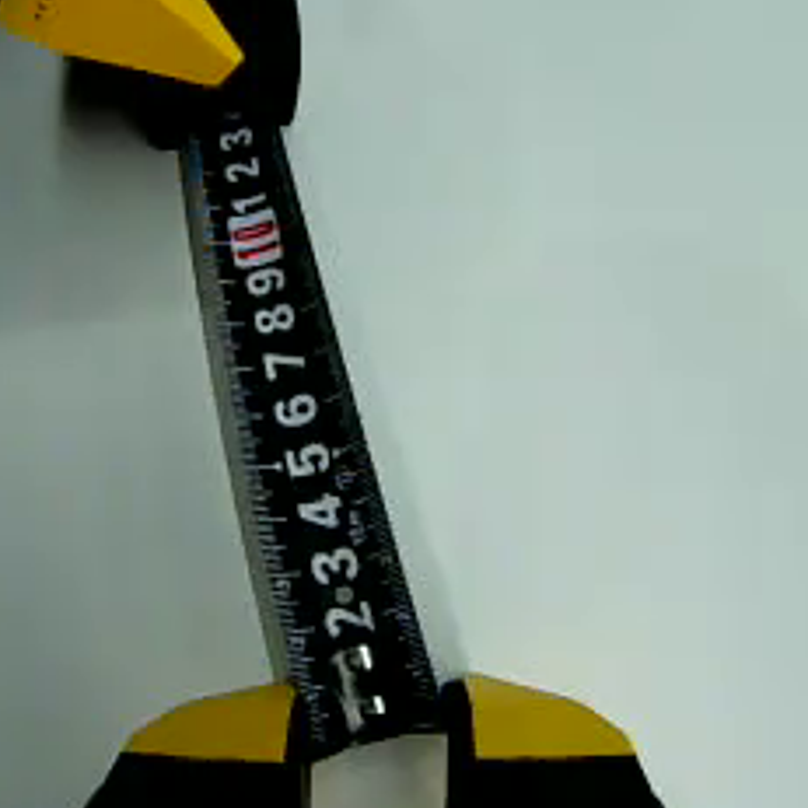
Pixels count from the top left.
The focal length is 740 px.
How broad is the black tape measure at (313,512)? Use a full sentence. The black tape measure at (313,512) has a width of 2.3 centimetres.
